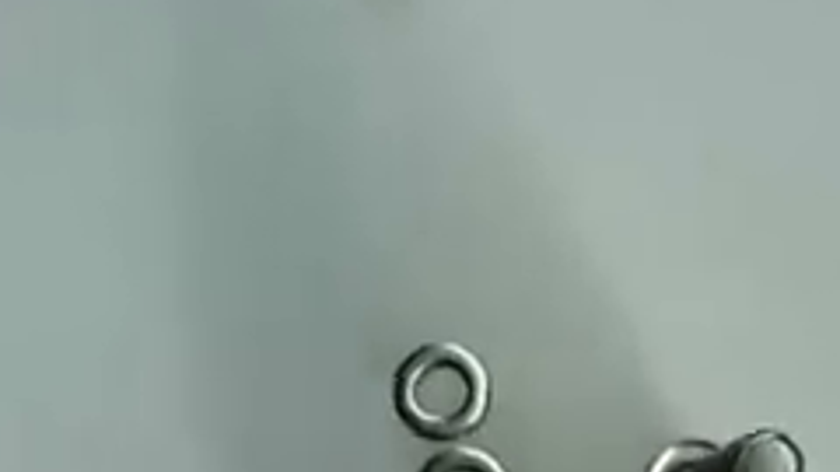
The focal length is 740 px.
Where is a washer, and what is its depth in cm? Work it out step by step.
Pixel: (442, 354)
Edge pixels: (393, 391), (488, 391)
Apparent size = 488 - 393 = 95 px
True size ≈ 1.9 cm
Depth = focal length × true size / apparent size = 740 × 1.9 / 95 = 14.8 cm
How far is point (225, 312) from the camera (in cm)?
15.3
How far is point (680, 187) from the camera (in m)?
0.158
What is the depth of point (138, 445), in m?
0.143
